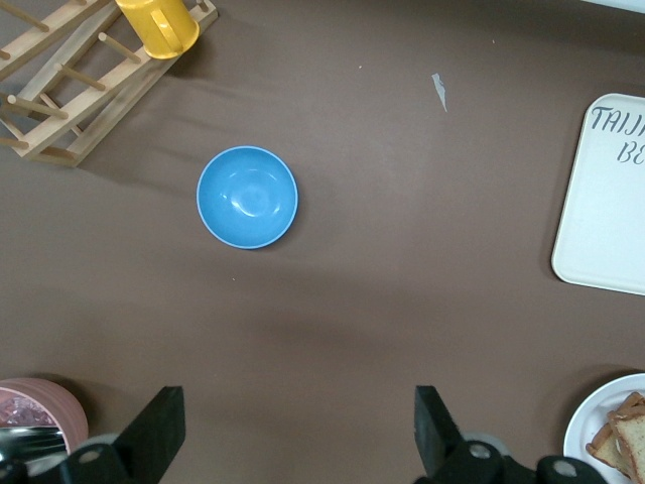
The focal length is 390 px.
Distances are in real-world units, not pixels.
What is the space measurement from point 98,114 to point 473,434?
2.380 ft

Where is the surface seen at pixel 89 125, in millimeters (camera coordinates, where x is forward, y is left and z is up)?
(547, 334, 171)

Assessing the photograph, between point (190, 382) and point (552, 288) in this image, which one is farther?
point (190, 382)

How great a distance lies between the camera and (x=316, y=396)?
1.948 ft

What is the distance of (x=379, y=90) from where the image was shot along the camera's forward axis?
542 mm

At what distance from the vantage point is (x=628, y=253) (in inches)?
21.74

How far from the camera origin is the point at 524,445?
1.936 feet

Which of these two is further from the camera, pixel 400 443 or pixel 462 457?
pixel 400 443

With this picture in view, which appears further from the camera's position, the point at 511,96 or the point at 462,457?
the point at 511,96

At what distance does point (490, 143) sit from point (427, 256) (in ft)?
0.591

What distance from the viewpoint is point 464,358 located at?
1.900ft

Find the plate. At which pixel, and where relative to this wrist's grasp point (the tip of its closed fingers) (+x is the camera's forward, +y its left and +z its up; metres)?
[595,424], offset (0.413, -0.412, -0.202)

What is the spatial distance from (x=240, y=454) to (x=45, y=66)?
0.630 meters

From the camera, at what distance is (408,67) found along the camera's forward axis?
0.537 m

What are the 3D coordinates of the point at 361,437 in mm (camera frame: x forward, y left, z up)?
(598, -55, -293)

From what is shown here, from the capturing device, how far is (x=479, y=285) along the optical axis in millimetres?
567

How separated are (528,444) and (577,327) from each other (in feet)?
0.636

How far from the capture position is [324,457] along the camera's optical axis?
23.78 inches
